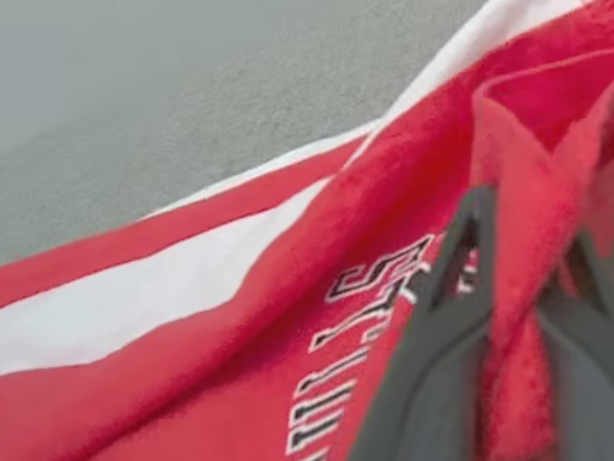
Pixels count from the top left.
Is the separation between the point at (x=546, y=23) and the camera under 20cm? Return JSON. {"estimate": true}
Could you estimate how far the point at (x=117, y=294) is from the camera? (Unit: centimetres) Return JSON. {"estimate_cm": 22.9}
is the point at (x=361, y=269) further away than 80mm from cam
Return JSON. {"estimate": true}
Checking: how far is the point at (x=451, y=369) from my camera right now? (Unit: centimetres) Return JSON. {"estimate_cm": 7.5}
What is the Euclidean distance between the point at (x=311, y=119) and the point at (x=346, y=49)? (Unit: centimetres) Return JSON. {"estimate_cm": 4.4}
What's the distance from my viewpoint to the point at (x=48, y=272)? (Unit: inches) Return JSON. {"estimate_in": 10.2}
